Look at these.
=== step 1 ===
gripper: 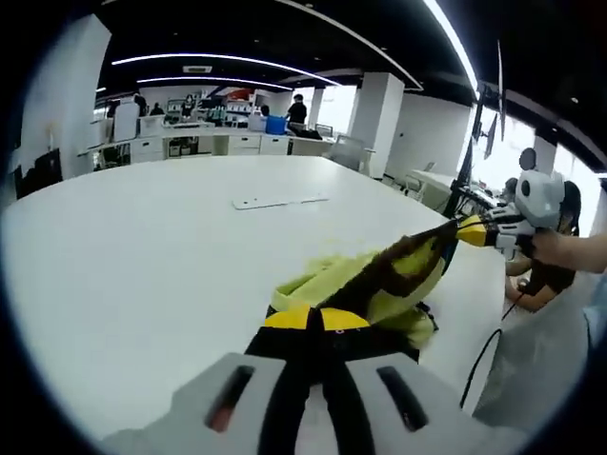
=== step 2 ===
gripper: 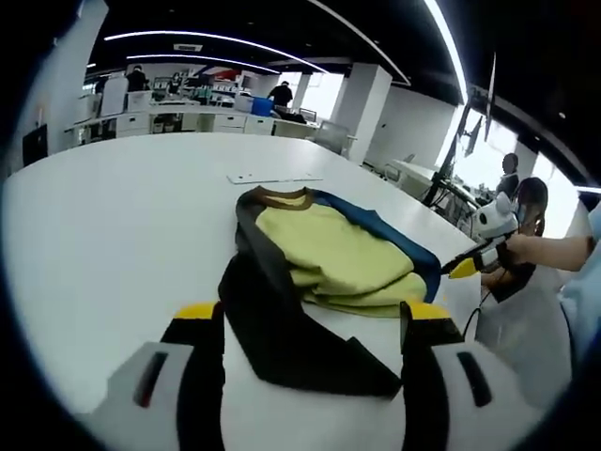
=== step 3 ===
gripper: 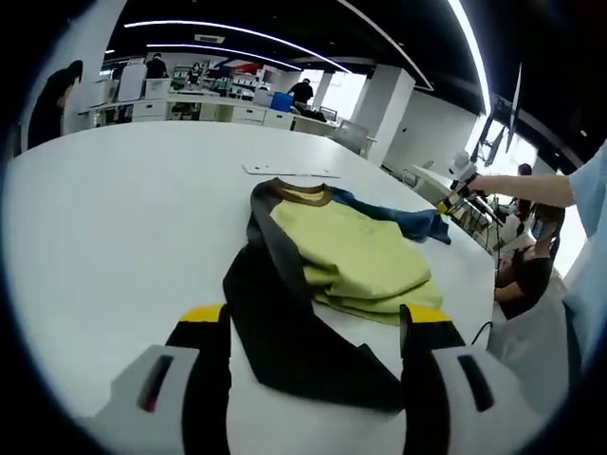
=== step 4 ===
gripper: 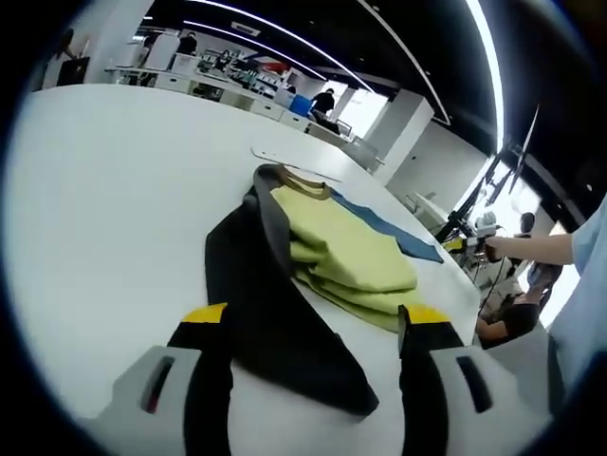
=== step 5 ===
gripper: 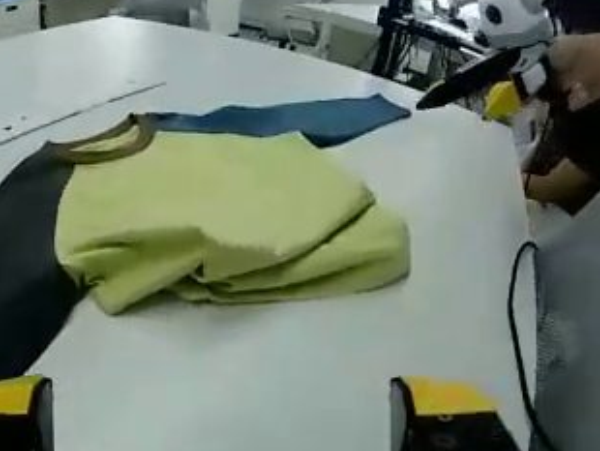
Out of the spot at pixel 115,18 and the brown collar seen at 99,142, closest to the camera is the brown collar seen at 99,142.
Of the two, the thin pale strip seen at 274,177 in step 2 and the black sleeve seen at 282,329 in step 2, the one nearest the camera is the black sleeve.
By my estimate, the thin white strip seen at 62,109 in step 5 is forty-six centimetres from the camera.
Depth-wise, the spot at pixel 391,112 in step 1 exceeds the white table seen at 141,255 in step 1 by three hundred forty-three centimetres.
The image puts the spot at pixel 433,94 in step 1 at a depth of three hundred forty-three centimetres.
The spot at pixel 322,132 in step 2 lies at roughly two hundred eighty-three centimetres from the camera.
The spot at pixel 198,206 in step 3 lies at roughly twenty-seven centimetres from the camera.
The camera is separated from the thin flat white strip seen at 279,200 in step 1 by fifty-three centimetres.
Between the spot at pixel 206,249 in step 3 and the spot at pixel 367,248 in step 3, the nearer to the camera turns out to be the spot at pixel 206,249 in step 3.
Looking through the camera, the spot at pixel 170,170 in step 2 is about forty centimetres away.
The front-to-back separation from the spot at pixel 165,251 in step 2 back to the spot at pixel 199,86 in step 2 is three hundred sixty-five centimetres.
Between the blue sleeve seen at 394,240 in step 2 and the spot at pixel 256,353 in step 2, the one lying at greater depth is the blue sleeve seen at 394,240 in step 2.
